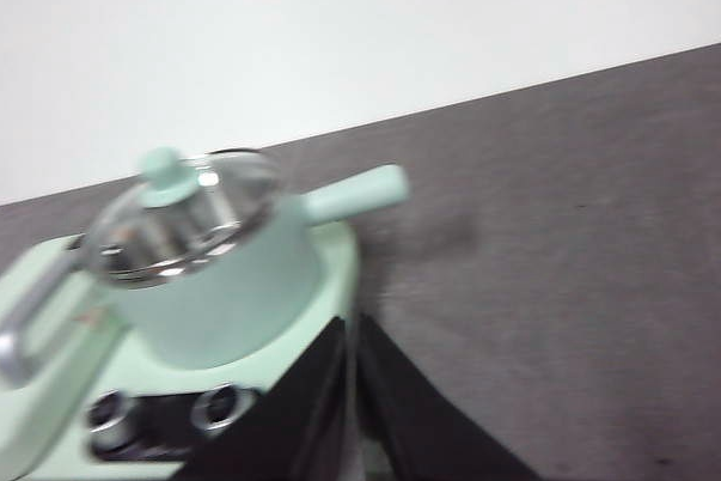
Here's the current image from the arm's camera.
Query: lateral offset of the lid at (193, 206) from the gripper fingers? [centimetres]
Result: Compared with the fingertips, the lid at (193, 206) sits off to the side by 11.0 centimetres left.
Query: Is the lid at (193, 206) still farther away than 40 centimetres along the line the tool tip is pointing? Answer yes or no.
Result: No
